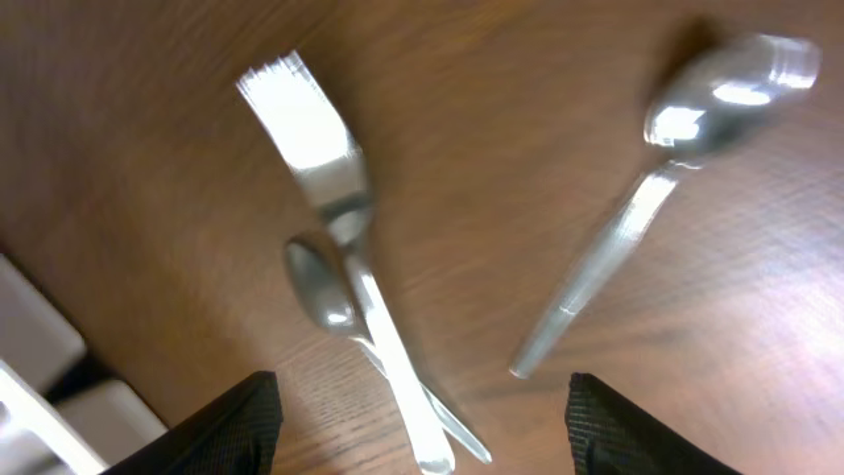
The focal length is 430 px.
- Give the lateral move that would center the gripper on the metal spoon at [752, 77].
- right: 0.103 metres
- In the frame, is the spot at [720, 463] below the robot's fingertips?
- yes
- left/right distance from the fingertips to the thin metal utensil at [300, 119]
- left: 0.046 metres
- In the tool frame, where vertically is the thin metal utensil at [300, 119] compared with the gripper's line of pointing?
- up: 0.044 metres
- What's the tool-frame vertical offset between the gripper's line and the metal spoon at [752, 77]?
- up: 0.061 metres
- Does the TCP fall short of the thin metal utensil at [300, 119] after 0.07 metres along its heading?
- yes
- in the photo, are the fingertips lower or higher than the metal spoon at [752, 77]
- lower
